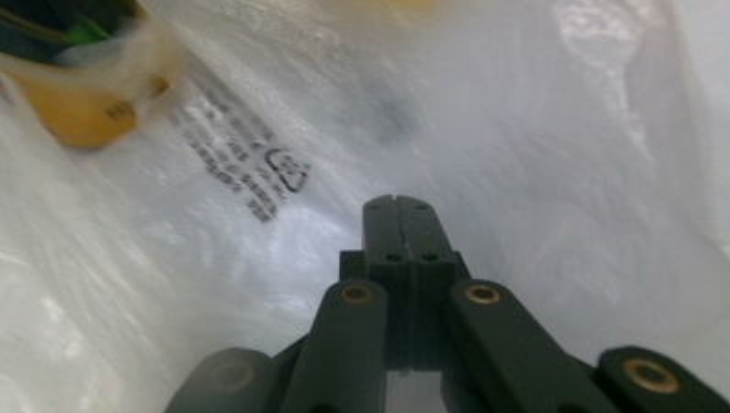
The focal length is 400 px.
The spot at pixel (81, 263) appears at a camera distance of 123 millimeters.
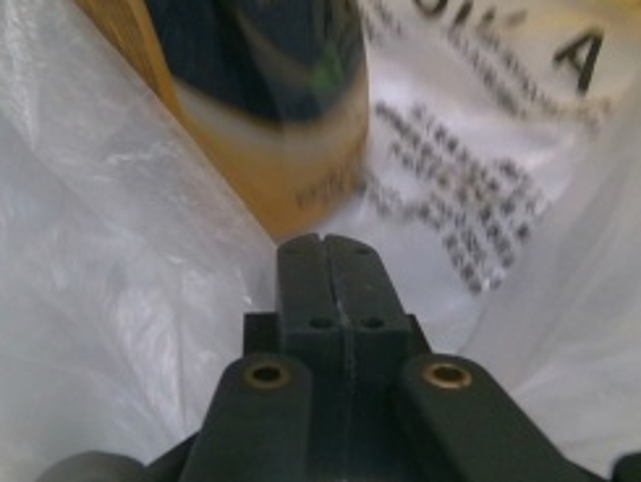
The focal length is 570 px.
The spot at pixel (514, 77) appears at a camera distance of 172 millimeters.
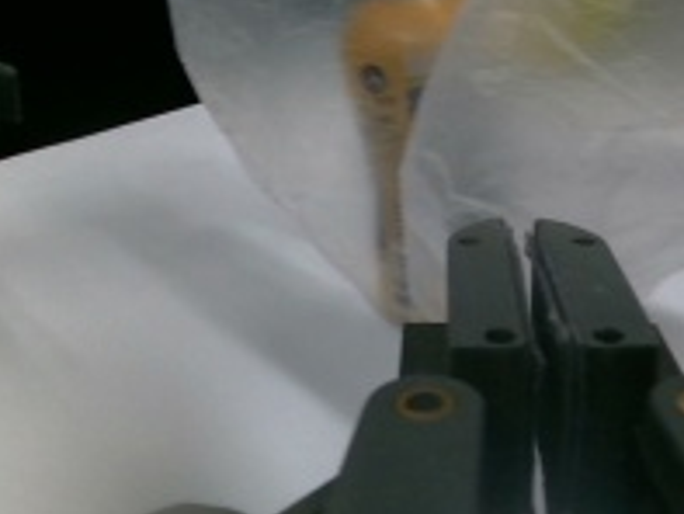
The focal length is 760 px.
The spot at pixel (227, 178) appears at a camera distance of 511 millimeters.
